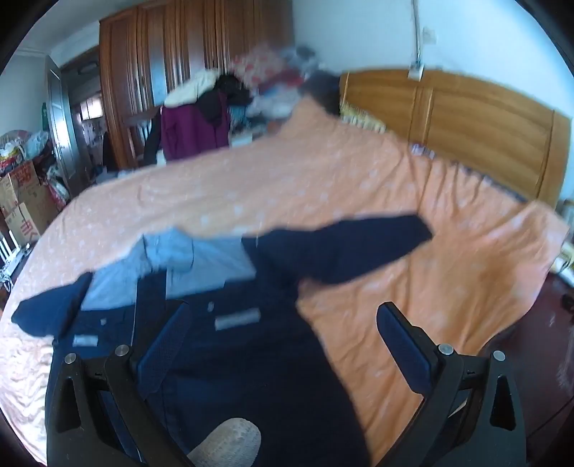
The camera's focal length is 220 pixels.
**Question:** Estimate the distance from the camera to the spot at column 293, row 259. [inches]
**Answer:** 17.9

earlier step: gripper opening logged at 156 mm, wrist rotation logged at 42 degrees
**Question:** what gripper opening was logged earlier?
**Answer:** 156 mm

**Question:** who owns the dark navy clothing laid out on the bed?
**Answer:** i can't tell who owns it from the photo.

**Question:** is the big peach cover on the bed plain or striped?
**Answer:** plain

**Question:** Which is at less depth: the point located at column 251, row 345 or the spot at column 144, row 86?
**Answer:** point located at column 251, row 345

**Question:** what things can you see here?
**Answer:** a bed with a peach cover, dark navy clothing, a wooden headboard, a pile of fabrics, curtains and black gripper fingers

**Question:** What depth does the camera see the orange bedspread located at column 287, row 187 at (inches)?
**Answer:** 27.8

